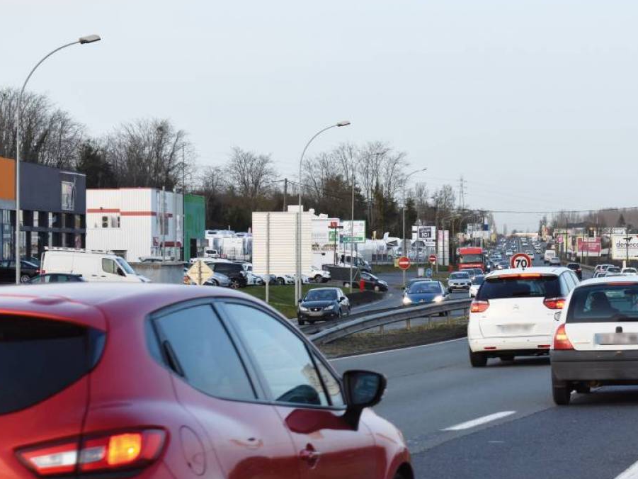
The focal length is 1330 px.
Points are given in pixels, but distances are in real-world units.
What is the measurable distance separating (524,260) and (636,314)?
28.6m

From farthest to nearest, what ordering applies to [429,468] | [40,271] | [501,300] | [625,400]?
[40,271] > [501,300] > [625,400] > [429,468]

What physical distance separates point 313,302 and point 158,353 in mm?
47573

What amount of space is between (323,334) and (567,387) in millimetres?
14552

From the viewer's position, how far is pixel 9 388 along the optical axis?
4040 millimetres

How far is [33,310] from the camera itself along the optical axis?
421 cm

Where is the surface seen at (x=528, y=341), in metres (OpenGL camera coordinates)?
(3.70, -1.81, -23.30)

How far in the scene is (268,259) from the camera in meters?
56.7

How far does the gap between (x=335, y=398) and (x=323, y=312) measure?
149ft

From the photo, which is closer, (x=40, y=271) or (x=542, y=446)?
(x=542, y=446)

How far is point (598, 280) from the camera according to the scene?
16617mm

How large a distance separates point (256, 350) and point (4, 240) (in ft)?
244

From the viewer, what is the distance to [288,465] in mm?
4772

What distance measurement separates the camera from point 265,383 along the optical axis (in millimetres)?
5024

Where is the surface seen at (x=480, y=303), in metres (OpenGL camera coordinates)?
(2.86, -1.14, -23.47)

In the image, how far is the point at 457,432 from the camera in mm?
13437

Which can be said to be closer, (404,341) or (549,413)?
(549,413)

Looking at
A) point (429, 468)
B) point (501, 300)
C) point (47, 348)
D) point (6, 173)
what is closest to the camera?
point (47, 348)

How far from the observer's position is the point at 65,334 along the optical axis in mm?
4181

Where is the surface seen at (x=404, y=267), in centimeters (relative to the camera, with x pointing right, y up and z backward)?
(446, -146, -6916)

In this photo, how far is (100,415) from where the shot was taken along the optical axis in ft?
13.0

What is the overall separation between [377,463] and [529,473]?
5.08 metres

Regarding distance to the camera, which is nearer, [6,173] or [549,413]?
[549,413]
